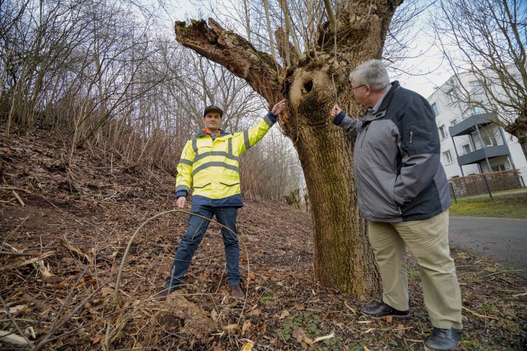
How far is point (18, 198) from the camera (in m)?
4.012
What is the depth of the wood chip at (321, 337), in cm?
194.6
